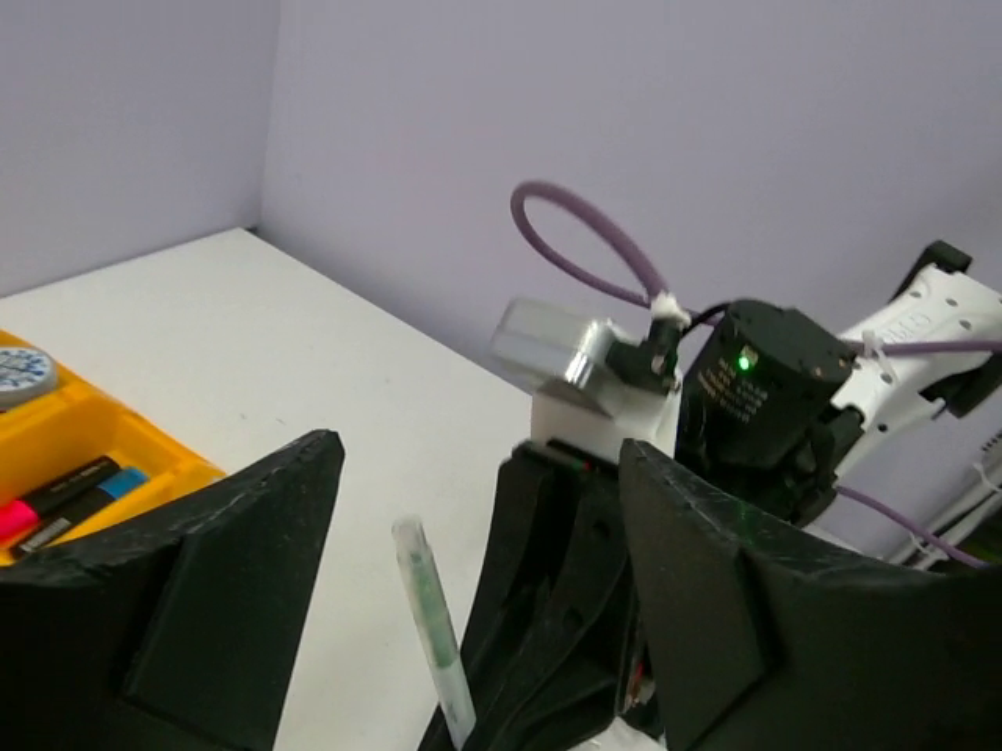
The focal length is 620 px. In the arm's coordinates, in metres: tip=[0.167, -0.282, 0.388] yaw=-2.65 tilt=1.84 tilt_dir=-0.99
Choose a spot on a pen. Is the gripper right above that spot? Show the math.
Pen: at (415, 559)
Where the gripper would land: (436, 549)
Offset right in the image ≈ -0.006 m
Offset up in the image ≈ -0.007 m
Image right, in the arm's axes = (cos(yaw), sin(yaw)) = (cos(-2.65), sin(-2.65)) = (-0.882, -0.472)
Image up, in the arm's axes = (-sin(yaw), cos(yaw)) = (0.472, -0.882)
Move = offset right · image right + offset up · image up = -0.006 · (-0.882, -0.472) + (-0.007) · (0.472, -0.882) = (0.002, 0.009) m
New position = tip + move = (0.167, -0.282) + (0.002, 0.009) = (0.169, -0.273) m
Distance to move = √(0.002² + 0.009²) = 0.009 m
Lined up (within 0.02 m)? 0.009 < 0.02, so yes
